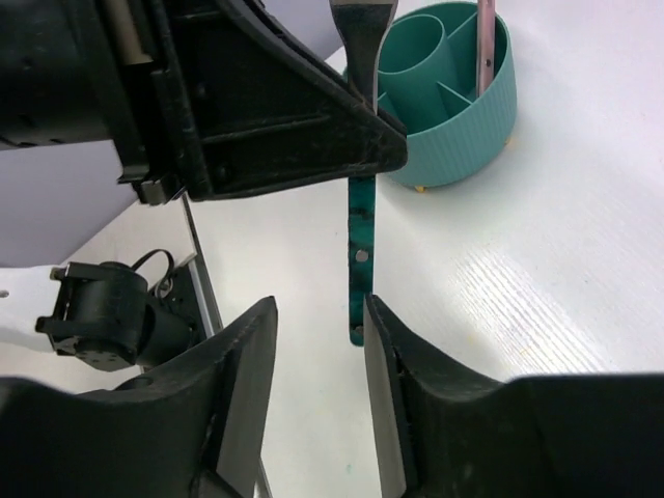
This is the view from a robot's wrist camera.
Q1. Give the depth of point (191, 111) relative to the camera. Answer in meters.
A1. 0.137 meters.

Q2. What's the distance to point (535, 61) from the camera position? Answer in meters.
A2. 0.394 meters.

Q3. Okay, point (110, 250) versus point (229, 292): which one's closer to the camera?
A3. Point (229, 292).

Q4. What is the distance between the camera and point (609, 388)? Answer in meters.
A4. 0.033 meters.

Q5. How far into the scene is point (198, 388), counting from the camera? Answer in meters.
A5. 0.070 meters.

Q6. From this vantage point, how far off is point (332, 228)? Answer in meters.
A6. 0.426 meters.

